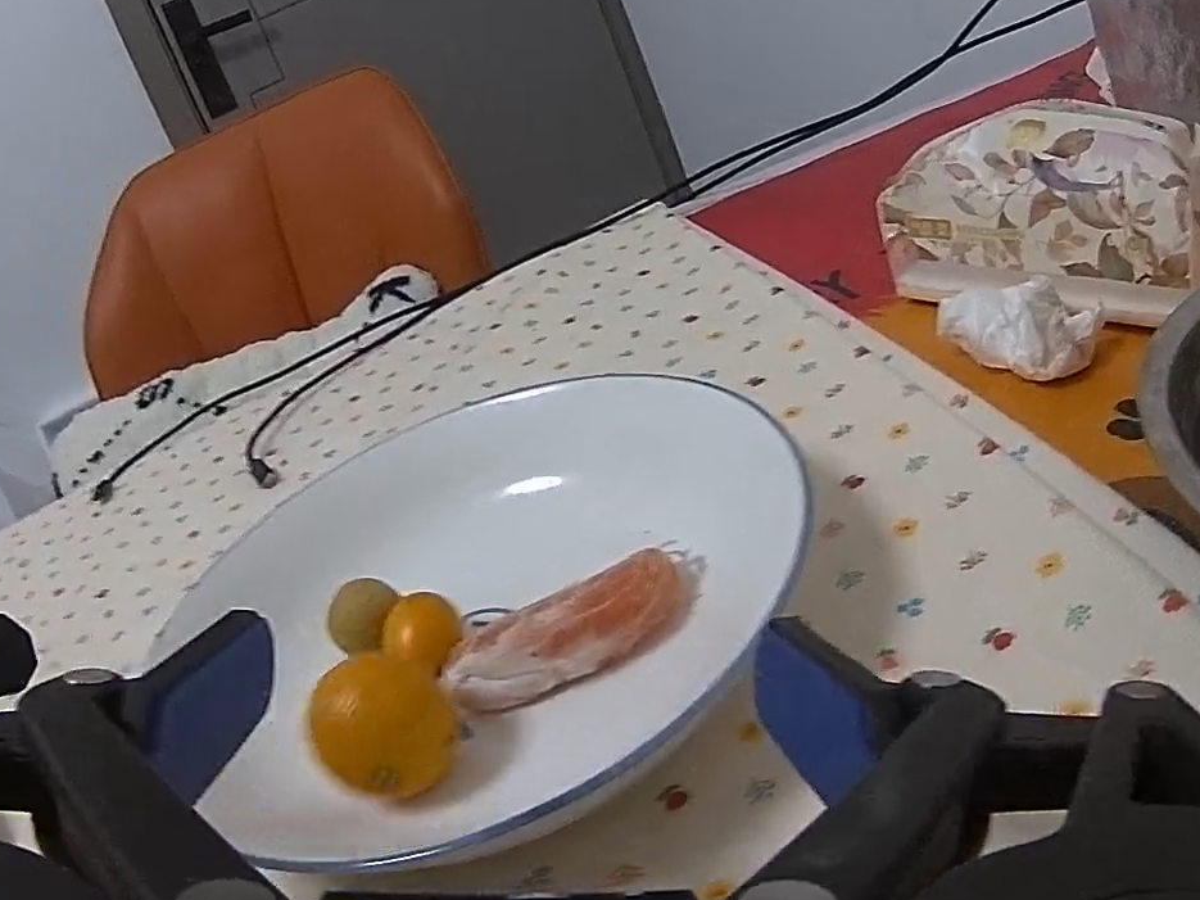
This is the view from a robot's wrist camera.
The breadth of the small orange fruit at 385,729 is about 39 mm.
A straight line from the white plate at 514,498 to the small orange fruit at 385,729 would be 121 mm long.
